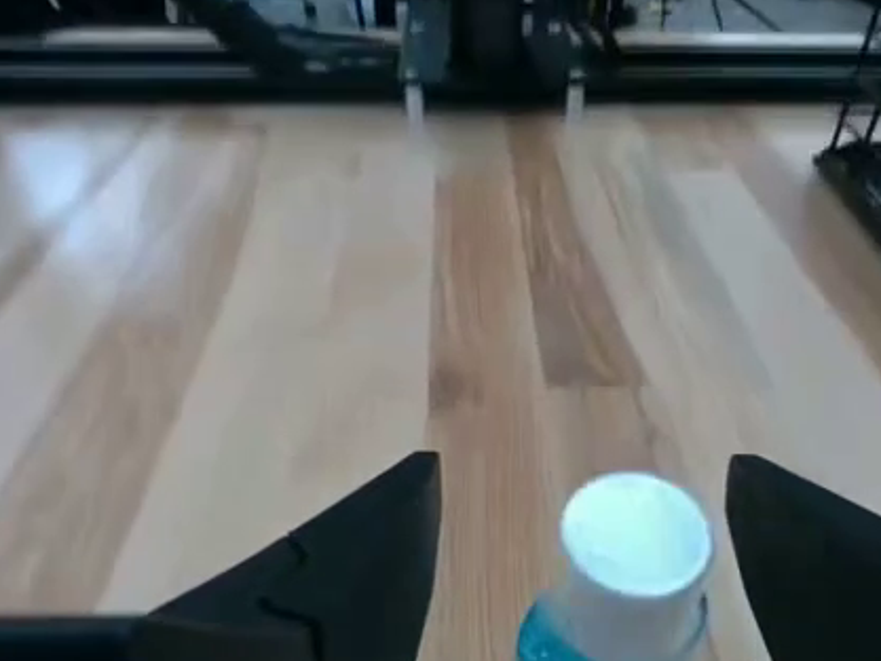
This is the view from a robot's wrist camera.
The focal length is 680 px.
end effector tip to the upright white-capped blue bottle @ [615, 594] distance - 0.8 in
